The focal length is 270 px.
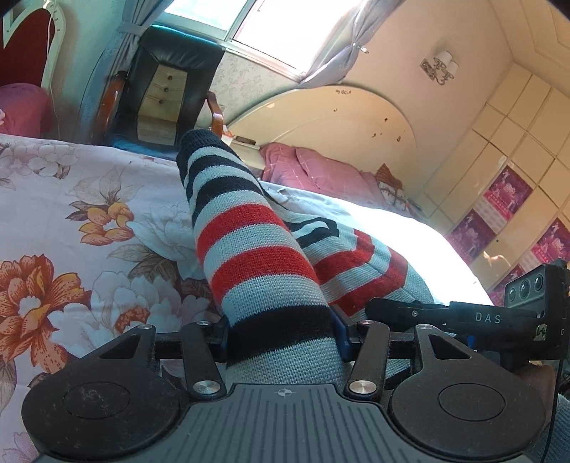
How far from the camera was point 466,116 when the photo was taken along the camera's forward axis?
80.57 inches

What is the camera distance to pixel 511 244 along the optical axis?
2.018 metres

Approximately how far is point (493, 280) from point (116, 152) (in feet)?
10.136

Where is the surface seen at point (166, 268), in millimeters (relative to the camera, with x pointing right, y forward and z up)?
(-110, 236, -17)

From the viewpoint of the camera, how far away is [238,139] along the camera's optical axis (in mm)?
1565

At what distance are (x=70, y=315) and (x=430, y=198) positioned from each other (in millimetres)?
3144

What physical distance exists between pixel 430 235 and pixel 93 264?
3.065ft

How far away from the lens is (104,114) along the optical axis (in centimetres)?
78.8

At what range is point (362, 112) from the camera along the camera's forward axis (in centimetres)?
173.8

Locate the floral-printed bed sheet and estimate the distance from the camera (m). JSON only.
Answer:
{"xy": [71, 228], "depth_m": 0.196}

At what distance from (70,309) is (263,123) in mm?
1660

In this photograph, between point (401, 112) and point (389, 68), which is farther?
point (401, 112)

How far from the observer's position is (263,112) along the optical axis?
1.521m

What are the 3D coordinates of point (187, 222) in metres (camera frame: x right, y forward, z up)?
(-0.110, 0.290, 0.031)

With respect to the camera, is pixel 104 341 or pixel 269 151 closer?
pixel 104 341

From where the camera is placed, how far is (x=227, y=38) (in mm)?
1135

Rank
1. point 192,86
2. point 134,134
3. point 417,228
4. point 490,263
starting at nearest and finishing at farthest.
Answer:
point 417,228, point 134,134, point 192,86, point 490,263

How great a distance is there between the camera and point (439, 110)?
1.923 metres
